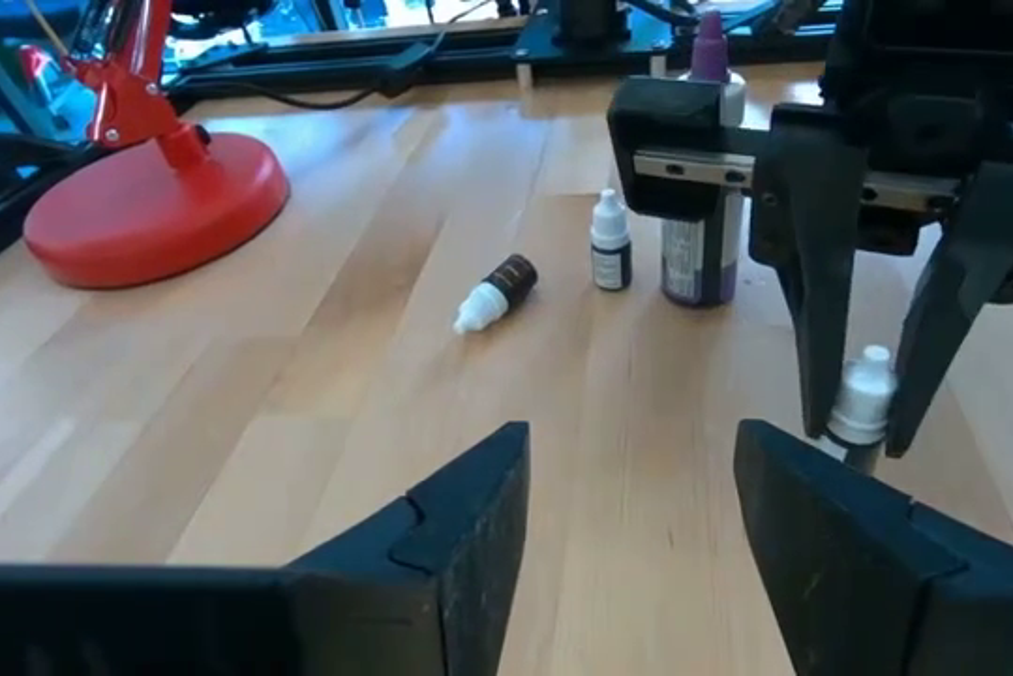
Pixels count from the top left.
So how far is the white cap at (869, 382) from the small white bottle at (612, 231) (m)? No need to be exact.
Straight line: 0.14 meters.
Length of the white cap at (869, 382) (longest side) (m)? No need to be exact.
close to 0.03 meters
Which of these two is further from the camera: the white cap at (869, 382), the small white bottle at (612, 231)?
The small white bottle, by depth.
